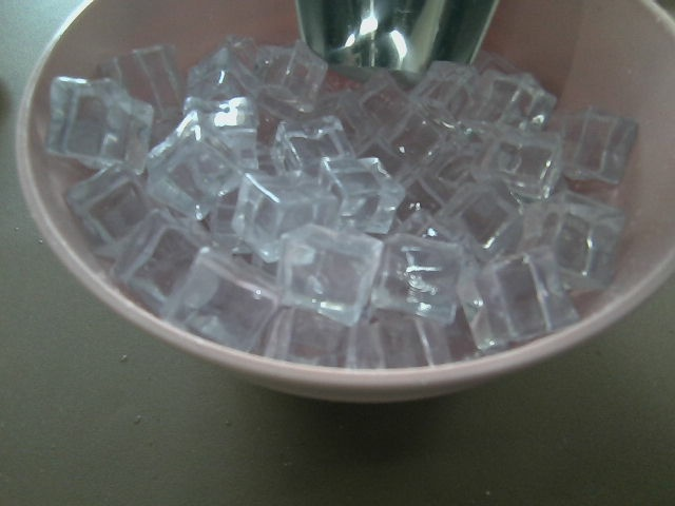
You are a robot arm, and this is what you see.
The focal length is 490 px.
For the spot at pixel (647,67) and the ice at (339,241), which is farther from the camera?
The spot at pixel (647,67)

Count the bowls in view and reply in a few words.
One bowl

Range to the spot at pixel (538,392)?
194 mm

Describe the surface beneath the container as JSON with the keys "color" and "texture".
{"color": "dark gray", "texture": "mostly smooth"}

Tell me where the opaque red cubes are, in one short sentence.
The cubes are clear rather than opaque red, and they are inside the pink bowl.

